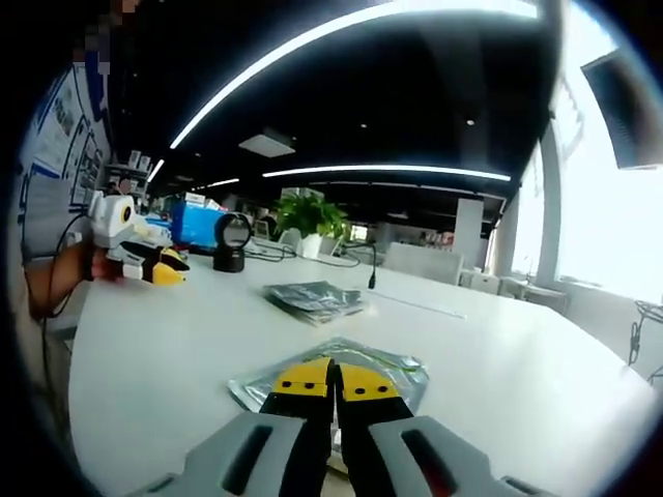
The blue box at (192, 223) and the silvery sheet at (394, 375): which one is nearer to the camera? The silvery sheet.
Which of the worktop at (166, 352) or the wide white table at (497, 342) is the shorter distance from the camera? The worktop.
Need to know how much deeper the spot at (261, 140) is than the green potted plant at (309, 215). 261.4cm.
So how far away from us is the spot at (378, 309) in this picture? 40.9cm.
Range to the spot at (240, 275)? 45.7cm.
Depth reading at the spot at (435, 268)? 110.3cm.
